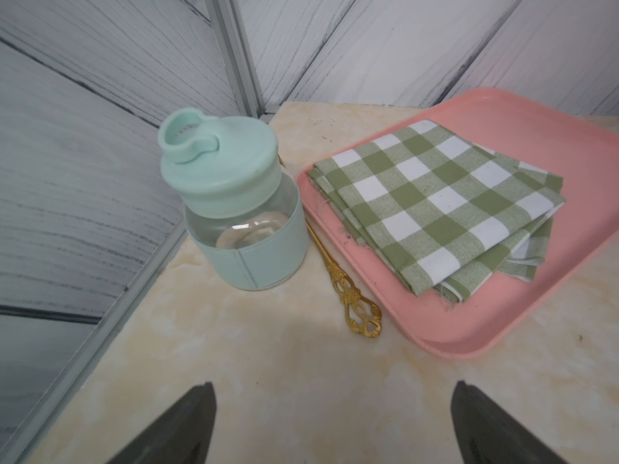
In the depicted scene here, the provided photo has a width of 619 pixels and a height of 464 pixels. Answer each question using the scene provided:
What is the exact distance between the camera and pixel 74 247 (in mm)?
241

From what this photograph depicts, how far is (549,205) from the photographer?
20.4 centimetres

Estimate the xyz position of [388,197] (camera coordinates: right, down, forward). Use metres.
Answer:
(0.071, -0.028, 0.227)

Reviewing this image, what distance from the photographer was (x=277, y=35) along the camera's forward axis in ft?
1.171

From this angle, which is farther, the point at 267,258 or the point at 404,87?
the point at 404,87

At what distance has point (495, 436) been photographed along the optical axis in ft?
0.208

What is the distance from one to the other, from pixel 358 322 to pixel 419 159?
168 mm

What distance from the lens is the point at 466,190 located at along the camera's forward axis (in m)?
0.221

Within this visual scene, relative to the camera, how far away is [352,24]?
0.329 meters

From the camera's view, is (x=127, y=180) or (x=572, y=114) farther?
(x=572, y=114)

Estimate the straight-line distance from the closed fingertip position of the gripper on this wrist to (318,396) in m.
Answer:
0.072

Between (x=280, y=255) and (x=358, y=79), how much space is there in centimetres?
29.2

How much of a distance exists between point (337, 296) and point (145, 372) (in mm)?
139

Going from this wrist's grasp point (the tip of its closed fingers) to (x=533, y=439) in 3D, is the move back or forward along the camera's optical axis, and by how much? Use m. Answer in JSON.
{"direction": "back", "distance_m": 0.031}

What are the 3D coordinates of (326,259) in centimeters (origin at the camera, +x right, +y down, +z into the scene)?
(1.5, 2.2, 20.8)

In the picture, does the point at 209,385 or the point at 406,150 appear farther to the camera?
the point at 406,150

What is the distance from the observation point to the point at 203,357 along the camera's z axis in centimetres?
17.7

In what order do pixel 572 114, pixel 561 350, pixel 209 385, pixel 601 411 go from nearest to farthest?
pixel 209 385
pixel 601 411
pixel 561 350
pixel 572 114

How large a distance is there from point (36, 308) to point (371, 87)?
416mm

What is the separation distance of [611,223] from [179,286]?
35.7 centimetres

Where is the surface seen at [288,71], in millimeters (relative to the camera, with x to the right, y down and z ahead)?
(-27, -211, 381)

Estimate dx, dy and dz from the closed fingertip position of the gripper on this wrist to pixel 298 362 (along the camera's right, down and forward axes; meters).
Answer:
(-0.013, 0.025, 0.075)

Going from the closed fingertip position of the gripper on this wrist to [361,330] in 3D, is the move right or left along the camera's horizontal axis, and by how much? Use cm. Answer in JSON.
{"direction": "right", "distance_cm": 2.9}

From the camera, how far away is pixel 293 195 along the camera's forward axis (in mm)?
185

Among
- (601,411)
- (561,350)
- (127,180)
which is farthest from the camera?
(127,180)

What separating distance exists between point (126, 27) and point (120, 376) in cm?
29.4

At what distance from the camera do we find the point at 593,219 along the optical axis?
0.656 ft
